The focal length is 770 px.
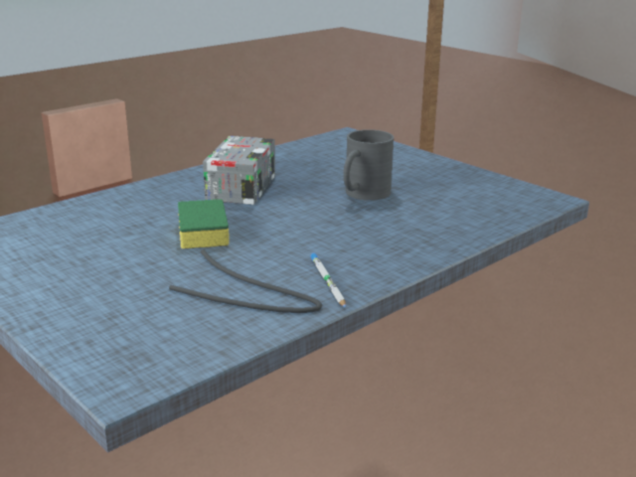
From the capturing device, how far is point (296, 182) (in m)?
1.262

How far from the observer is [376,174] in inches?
46.27

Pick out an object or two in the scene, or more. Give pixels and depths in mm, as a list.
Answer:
- box [239, 169]: 1152 mm
- pencil [328, 279]: 933 mm
- sponge [203, 224]: 1027 mm

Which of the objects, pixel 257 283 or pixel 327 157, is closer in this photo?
pixel 257 283

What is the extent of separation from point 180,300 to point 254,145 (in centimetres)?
40.2

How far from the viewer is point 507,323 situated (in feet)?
7.713

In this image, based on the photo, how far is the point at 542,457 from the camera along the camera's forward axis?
1.798m

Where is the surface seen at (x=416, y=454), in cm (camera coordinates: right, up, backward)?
(23.1, -50.6, -180.4)

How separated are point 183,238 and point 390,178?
353mm

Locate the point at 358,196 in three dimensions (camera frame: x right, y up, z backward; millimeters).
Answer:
(62, 65, -1194)

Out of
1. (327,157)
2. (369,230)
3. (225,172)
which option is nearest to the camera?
(369,230)

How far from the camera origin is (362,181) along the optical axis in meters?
1.181

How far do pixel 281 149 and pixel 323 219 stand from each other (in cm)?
33.3

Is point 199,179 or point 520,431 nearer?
point 199,179

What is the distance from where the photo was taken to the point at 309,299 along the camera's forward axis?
89.5cm

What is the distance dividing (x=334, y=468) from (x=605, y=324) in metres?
1.061

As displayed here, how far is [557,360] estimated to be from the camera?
2.170m

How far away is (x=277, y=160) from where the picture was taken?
136.2 cm
